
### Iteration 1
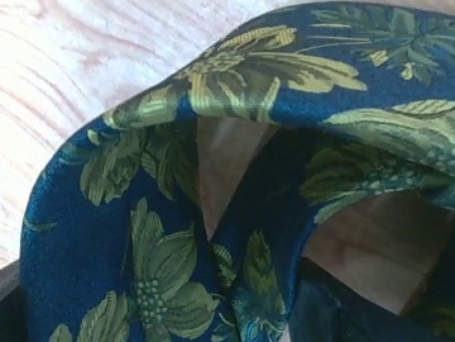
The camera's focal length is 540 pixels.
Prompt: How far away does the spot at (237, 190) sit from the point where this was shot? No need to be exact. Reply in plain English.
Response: 15 cm, roughly.


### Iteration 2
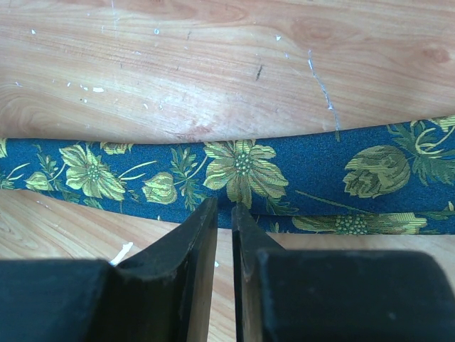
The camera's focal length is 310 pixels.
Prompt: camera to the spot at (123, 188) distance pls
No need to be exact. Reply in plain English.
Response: The depth is 17 cm.

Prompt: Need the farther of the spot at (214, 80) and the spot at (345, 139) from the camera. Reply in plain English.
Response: It would be the spot at (214, 80).

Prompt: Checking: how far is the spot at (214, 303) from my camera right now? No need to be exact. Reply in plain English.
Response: The depth is 17 cm.


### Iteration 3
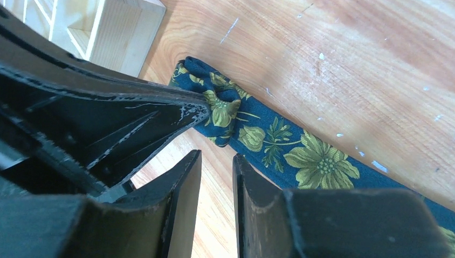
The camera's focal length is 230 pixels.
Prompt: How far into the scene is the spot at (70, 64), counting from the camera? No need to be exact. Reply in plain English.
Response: Close to 11 cm.

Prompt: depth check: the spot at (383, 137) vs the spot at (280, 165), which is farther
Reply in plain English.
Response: The spot at (280, 165).

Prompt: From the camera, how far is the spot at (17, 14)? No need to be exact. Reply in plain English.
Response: Depth: 32 cm.

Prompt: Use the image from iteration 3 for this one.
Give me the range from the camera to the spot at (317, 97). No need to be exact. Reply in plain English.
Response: It's 14 cm away.

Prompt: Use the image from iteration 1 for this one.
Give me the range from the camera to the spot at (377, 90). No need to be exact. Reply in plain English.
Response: Roughly 9 cm from the viewpoint.

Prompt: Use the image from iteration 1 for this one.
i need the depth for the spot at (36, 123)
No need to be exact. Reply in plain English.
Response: Roughly 16 cm from the viewpoint.

